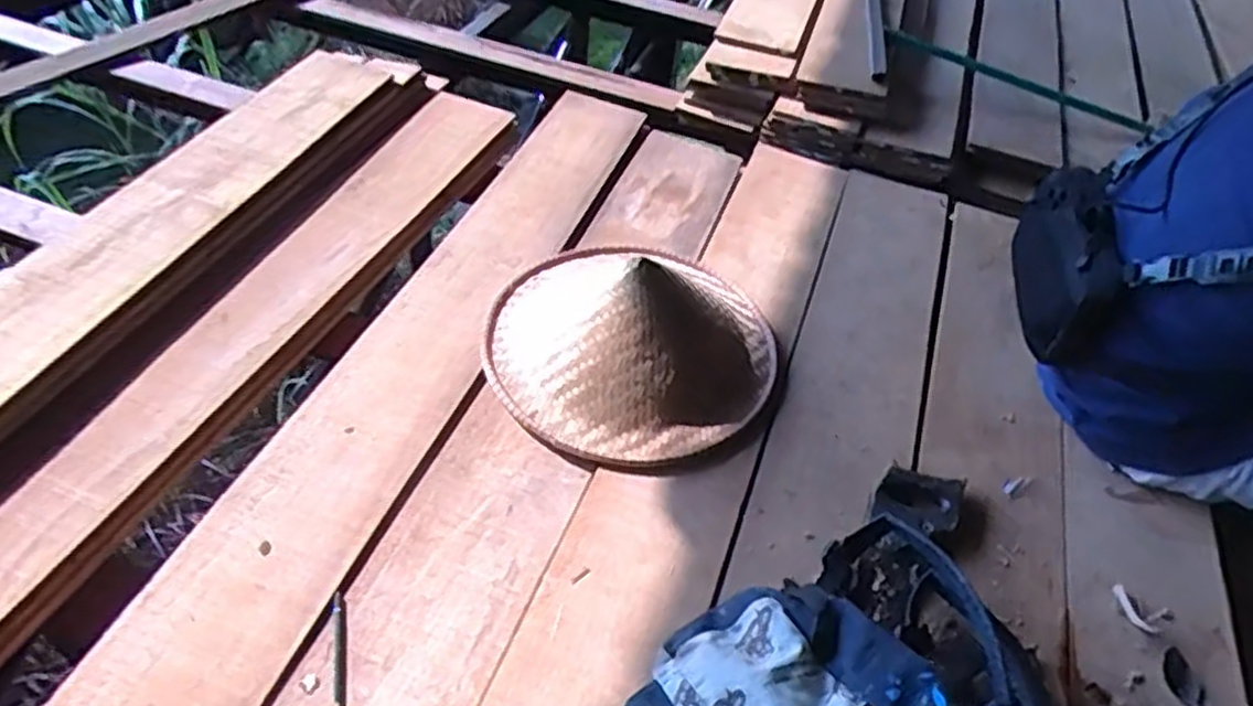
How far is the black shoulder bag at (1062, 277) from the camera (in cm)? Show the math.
Edges: (1052, 172), (1076, 356)
Physical size ≈ 24.2 cm
Size in pixels = √((1076 − 1052)² + (356 − 172)²) = 186 px
Focal length ≈ 810 px
Distance = focal length × physical size ÷ size in pixels = 810 × 24.2 ÷ 186 = 105.4 cm
